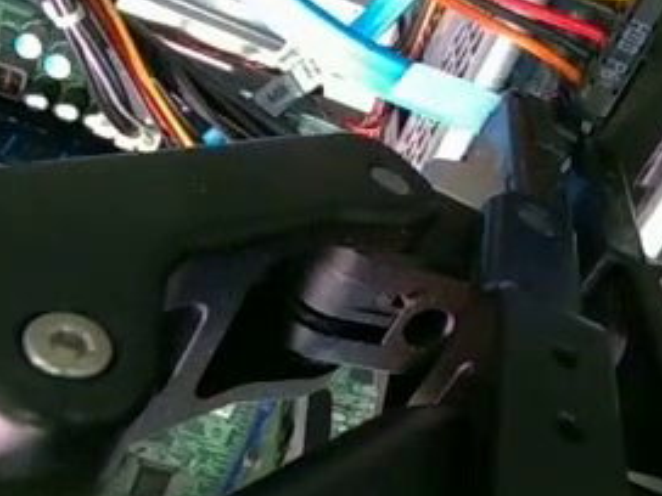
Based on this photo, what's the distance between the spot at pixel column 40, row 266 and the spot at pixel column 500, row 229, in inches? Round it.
2

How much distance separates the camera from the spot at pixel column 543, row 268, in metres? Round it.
0.11

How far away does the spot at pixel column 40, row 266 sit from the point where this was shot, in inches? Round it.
3

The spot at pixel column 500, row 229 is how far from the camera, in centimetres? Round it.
11

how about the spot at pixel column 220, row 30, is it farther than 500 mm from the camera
no

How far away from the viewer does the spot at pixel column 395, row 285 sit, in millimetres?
109

